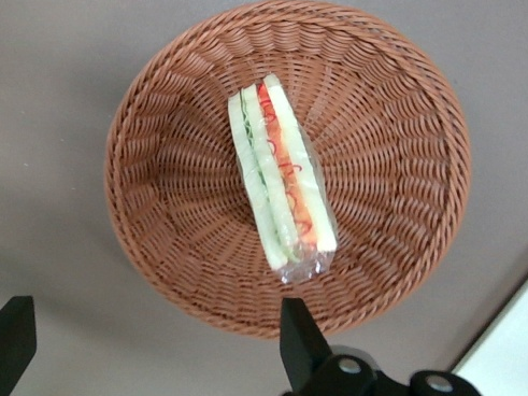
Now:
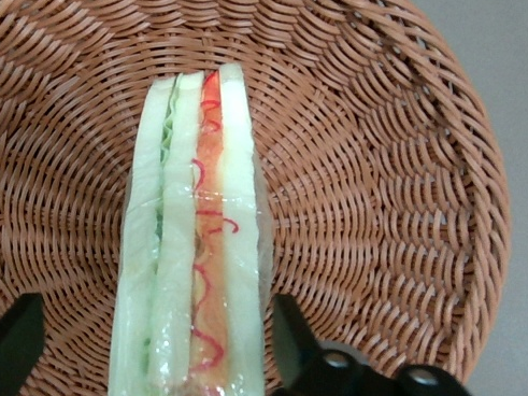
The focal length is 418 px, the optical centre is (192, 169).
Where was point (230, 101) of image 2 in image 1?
[276, 99]
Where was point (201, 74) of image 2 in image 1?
[254, 86]
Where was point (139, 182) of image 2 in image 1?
[244, 160]
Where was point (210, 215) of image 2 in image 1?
[285, 166]
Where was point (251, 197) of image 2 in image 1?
[303, 150]
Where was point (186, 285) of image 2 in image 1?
[285, 202]
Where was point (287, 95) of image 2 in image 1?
[309, 75]
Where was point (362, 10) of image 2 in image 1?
[334, 25]
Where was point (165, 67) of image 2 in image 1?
[230, 86]
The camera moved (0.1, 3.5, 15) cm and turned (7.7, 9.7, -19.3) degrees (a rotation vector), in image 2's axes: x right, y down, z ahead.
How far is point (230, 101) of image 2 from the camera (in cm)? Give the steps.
In image 1: (276, 99)
Lens distortion: small
Corrected for the turn = (276, 99) rotated by (-7.7, -9.7, 19.3) degrees = (213, 175)
Shift in y = 175 - 101 = 74 px
Pixels from centre = 175 - 169 = 6 px
Depth = (focal length * move down - pixels from centre * move ahead) / shift = (418 * 3.5 - 6 * 15) / 74 = (1463 - 90) / 74 = 1373 / 74 = 18.6 cm
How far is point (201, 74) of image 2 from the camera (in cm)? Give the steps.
In image 1: (254, 86)
Lens distortion: small
Corrected for the turn = (254, 86) rotated by (-7.7, -9.7, 19.3) degrees = (198, 156)
Shift in y = 156 - 74 = 82 px
Pixels from centre = 156 - 169 = -13 px
Depth = (focal length * move down - pixels from centre * move ahead) / shift = (418 * 3.5 - (-13) * 15) / 82 = (1463 - (-195)) / 82 = 1658 / 82 = 20.2 cm
